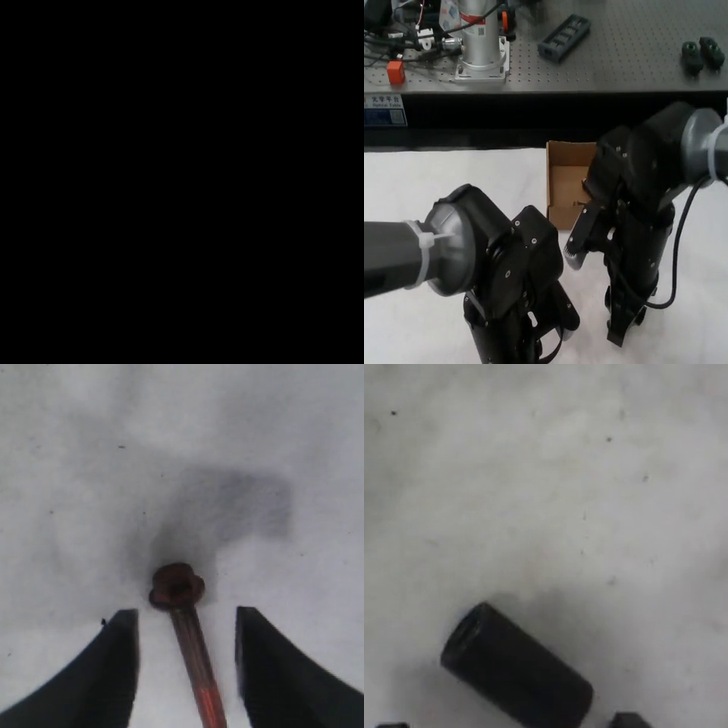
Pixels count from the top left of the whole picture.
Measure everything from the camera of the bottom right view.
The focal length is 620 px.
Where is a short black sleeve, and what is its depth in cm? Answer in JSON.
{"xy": [518, 672], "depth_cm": 15.1}
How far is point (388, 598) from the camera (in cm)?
15.8
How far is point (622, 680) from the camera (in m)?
0.168
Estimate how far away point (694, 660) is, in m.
0.167
